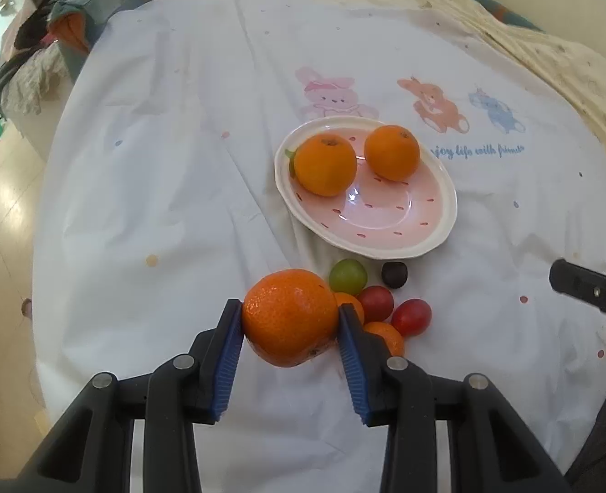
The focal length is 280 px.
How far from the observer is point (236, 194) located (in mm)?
255

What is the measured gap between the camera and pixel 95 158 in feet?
0.804

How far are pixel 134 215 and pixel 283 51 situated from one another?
371 millimetres

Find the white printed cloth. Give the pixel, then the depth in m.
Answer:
(178, 174), 0.248 m

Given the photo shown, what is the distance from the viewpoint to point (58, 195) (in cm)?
22.0

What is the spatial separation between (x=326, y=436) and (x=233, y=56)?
503mm

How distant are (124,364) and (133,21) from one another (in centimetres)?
50.4

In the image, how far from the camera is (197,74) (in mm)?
340

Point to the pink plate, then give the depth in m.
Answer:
(402, 237), 0.264 m

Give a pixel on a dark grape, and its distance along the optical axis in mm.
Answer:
(394, 273), 234 mm

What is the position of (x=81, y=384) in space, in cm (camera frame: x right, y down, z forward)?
(-17.1, 11.1, 14.9)

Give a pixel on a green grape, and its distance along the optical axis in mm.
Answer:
(347, 273), 223 mm

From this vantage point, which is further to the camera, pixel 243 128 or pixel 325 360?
pixel 243 128

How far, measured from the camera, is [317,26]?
0.469 m

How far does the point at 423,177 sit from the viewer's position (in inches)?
11.97

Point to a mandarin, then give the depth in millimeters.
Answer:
(290, 317), 102 millimeters

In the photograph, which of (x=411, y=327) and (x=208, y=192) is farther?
(x=208, y=192)

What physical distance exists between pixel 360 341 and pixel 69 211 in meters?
0.297

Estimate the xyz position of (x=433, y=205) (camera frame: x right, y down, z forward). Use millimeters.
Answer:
(144, -44, 282)

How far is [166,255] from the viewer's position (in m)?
0.205

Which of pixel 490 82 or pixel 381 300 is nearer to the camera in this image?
pixel 381 300

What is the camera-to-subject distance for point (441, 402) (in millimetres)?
66
